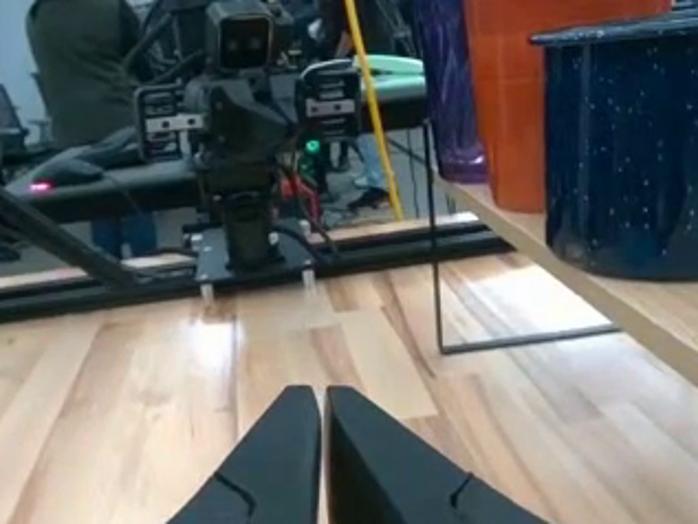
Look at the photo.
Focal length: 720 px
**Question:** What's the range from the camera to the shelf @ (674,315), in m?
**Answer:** The range from the camera to the shelf @ (674,315) is 0.243 m.

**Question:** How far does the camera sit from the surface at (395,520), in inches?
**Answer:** The camera is separated from the surface at (395,520) by 2.7 in.

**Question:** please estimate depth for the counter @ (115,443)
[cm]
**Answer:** The counter @ (115,443) sits 47.0 cm from the camera.

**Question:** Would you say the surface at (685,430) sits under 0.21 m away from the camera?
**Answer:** no

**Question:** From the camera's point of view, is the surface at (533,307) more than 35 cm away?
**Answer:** yes

